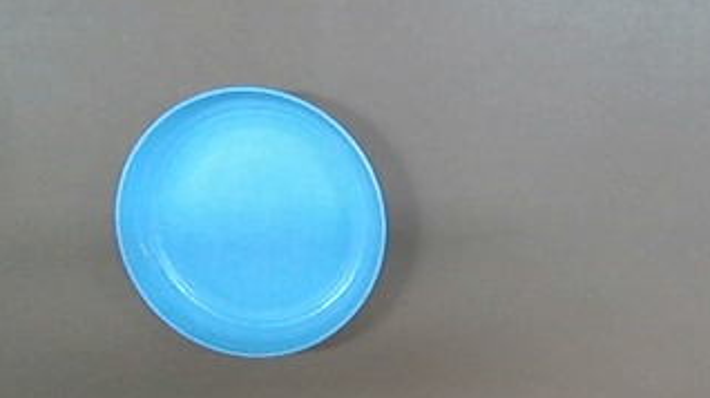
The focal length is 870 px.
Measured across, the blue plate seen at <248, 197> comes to 197 mm.
